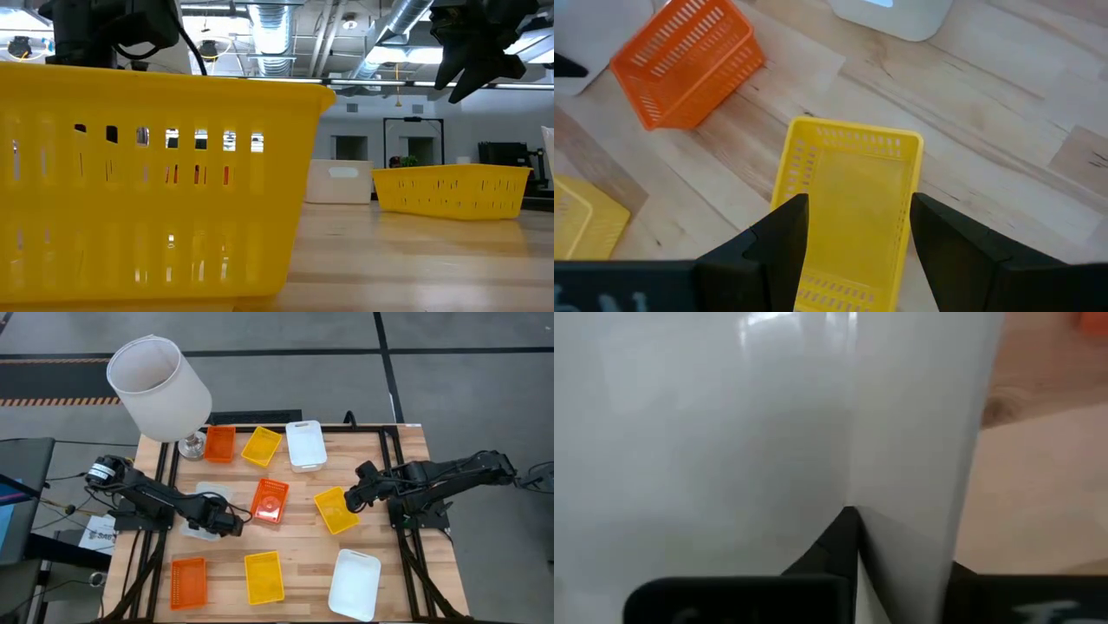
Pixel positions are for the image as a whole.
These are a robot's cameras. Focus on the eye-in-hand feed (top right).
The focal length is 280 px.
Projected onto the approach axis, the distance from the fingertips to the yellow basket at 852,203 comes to 149 millimeters.
